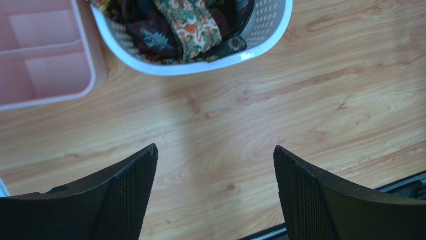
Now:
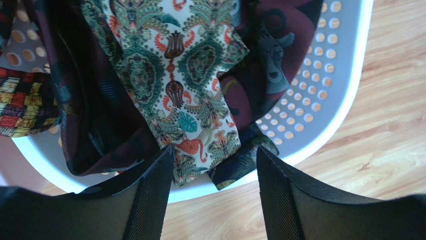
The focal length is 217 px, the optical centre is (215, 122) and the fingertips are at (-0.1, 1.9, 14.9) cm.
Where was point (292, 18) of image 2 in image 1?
out of view
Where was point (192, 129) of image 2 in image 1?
[191, 17]
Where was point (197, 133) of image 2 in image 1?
[194, 21]
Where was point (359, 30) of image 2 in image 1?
out of view
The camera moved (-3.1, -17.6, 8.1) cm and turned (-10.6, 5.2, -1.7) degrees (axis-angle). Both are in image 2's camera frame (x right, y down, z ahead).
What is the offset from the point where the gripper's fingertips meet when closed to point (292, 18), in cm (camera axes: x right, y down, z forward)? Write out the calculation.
Match in image 1: out of view, so can't triangulate
Estimated depth ≈ 13.4 cm
Right of the camera = (x − centre x) × depth / focal length = (292 − 215) × 13.4 / 217 = 4.8 cm
Down from the camera = (y − centre y) × depth / focal length = (18 − 122) × 13.4 / 217 = -6.4 cm
Offset = (right, down, depth) − fingertips = (4.8, -6.4, 13.4) − (-0.1, 1.9, 14.9) = (4.9, -8.3, -1.5) cm
Between the fingers? no
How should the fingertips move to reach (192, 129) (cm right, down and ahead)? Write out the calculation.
Match in image 1: (191, 17)
Lens distortion: small
Without the rotation = (191, 17) rotated by (10.6, -5.2, 1.7) degrees = (171, -41)
Parallax in y = -41 − 129 = -170 px
Pixels from centre = -41 − 122 = -163 px
Depth = (focal length × move down − pixels from centre × move ahead) / parallax = (217 × (-17.6) − (-163) × 8.1) / (-170) = (-3819.2 − (-1320.3)) / (-170) = -2498.9 / (-170) = 14.7 cm
Right of the camera = (x − centre x) × depth / focal length = (192 − 215) × 14.7 / 217 = -1.6 cm
Down from the camera = (y − centre y) × depth / focal length = (129 − 122) × 14.7 / 217 = 0.5 cm
Offset = (right, down, depth) − fingertips = (-1.6, 0.5, 14.7) − (-0.1, 1.9, 14.9) = (-1.5, -1.4, -0.2) cm
Between the fingers? maybe
